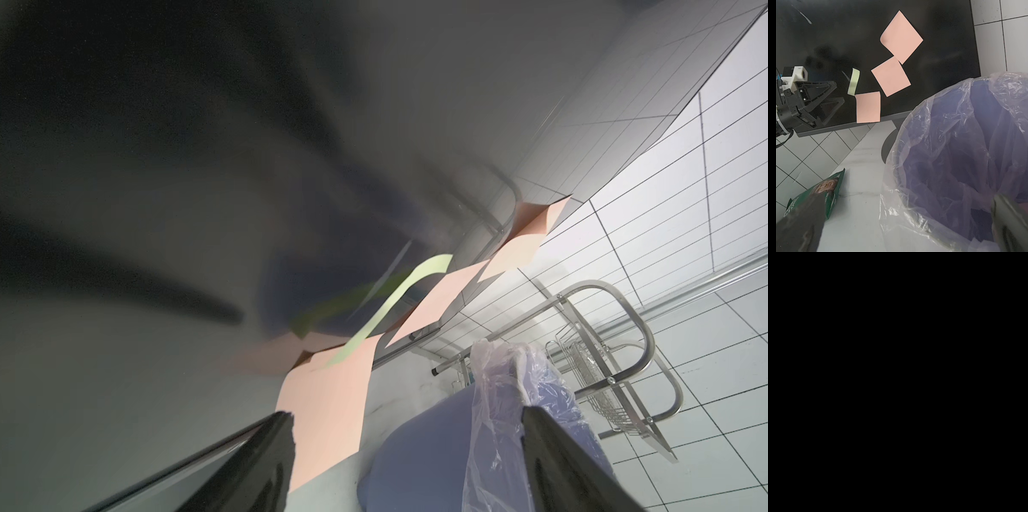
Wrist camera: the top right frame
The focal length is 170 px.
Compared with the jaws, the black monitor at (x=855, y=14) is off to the left.
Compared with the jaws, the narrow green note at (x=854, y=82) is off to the left.
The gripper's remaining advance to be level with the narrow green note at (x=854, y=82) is 38.0 centimetres.
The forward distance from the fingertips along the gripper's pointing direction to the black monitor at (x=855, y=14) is 36.2 centimetres.
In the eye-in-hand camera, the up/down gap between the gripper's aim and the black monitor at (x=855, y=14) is 7.8 centimetres up.
